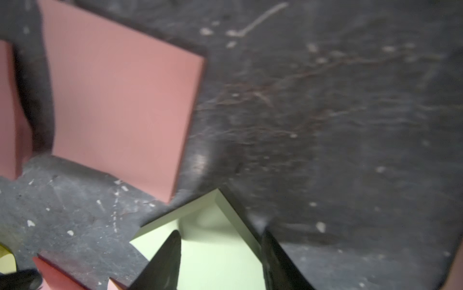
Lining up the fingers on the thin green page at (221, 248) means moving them 0.2 cm left and 0.8 cm down.
